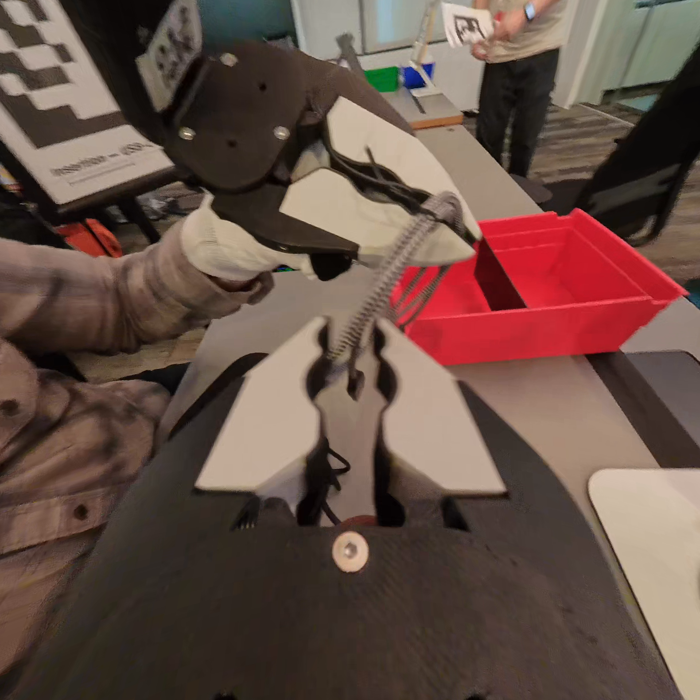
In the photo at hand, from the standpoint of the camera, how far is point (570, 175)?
95.48 inches

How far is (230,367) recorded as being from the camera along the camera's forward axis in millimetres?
430

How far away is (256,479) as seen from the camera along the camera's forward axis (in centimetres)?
6.5

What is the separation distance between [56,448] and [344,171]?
1.105ft

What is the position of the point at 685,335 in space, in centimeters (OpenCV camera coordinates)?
(44.6, -1.9, 39.1)

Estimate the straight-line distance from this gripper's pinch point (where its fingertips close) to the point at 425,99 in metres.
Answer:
2.159

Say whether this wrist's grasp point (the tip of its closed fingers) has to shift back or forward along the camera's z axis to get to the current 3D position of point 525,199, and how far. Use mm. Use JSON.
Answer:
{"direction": "forward", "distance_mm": 659}

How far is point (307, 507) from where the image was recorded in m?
0.295

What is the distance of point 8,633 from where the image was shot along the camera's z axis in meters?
0.201

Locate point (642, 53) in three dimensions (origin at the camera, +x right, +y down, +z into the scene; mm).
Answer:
(3321, -3366, 3333)

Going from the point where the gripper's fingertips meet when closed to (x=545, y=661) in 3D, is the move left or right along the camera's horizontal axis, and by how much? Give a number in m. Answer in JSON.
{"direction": "right", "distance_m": 0.026}

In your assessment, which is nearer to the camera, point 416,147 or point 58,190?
point 416,147

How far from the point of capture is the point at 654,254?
5.352 feet

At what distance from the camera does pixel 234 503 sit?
60 millimetres

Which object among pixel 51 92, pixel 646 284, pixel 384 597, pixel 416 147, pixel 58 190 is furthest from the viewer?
pixel 58 190

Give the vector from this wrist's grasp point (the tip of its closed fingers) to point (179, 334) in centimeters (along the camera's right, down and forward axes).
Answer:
(-22.5, -0.5, 23.5)

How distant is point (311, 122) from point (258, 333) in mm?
393

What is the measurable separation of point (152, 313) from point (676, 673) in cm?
54.4

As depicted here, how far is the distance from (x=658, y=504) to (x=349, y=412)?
30.8cm

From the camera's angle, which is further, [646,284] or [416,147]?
[646,284]

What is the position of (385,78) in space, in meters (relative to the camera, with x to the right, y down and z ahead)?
(0.243, -1.850, 2.004)

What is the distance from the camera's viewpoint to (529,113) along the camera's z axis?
1674mm

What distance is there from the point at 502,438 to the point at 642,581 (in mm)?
299

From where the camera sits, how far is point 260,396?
0.283ft

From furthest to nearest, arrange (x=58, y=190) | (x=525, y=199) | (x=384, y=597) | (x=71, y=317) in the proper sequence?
(x=525, y=199), (x=58, y=190), (x=71, y=317), (x=384, y=597)

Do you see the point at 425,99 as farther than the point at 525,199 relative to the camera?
Yes

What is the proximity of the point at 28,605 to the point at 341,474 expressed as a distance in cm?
25.4
